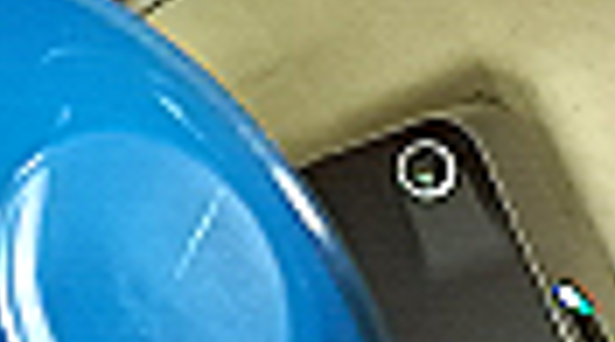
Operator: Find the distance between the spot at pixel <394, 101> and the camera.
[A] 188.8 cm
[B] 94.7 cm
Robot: [B]
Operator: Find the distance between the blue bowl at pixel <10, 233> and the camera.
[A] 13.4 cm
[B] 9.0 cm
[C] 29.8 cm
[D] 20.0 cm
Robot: [D]
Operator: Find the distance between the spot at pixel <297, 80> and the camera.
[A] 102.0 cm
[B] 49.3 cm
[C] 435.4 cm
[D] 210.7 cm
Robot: [A]
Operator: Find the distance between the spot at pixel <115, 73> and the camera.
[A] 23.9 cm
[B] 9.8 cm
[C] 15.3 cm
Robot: [C]
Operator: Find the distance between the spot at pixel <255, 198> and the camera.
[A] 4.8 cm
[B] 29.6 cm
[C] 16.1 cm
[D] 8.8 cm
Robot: [C]
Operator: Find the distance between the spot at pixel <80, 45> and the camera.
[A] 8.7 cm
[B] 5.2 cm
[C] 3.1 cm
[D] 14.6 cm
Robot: [D]
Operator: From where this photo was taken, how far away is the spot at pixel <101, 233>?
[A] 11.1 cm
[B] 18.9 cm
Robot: [B]
